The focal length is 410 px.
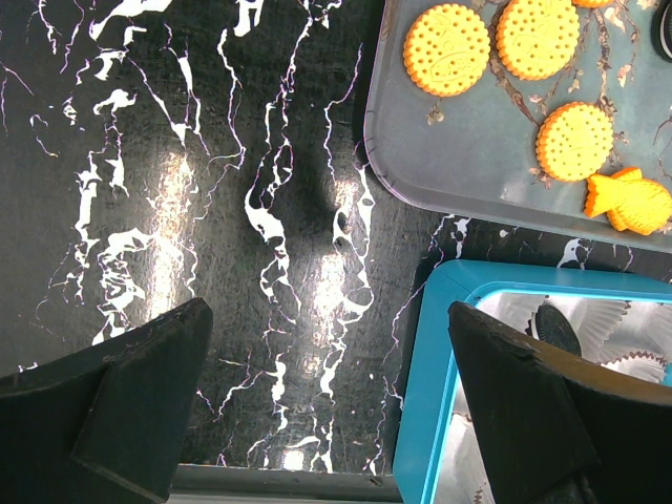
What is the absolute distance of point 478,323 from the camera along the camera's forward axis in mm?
124

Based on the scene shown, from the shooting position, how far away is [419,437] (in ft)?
0.862

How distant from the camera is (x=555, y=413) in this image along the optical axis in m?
0.080

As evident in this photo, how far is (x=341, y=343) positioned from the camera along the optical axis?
275 mm

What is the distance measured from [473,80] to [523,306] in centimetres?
14.5

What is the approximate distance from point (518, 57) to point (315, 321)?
0.199m

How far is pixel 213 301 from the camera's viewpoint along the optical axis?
0.833 feet

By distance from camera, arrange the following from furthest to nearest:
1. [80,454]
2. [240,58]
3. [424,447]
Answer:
[424,447] → [240,58] → [80,454]

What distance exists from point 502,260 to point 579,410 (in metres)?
0.220

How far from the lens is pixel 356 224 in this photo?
25.7 cm

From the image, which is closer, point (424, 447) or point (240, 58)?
point (240, 58)

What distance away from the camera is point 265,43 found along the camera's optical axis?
224mm

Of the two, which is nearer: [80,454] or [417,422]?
[80,454]

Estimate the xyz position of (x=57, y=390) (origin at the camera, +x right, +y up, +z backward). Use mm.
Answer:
(-46, -22, -66)

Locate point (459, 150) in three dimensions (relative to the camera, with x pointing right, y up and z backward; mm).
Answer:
(75, 65, -251)

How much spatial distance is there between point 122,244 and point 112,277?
0.022 metres

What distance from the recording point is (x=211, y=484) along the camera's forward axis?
286 millimetres
